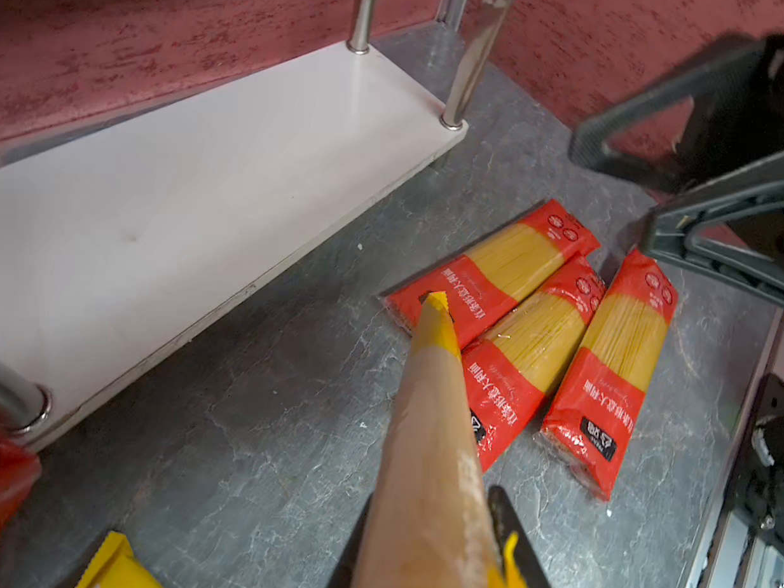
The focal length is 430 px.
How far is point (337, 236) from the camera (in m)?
0.474
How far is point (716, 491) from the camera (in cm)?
43.9
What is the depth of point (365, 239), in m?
0.484
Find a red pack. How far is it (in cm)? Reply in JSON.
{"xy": [596, 409], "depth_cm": 41.2}
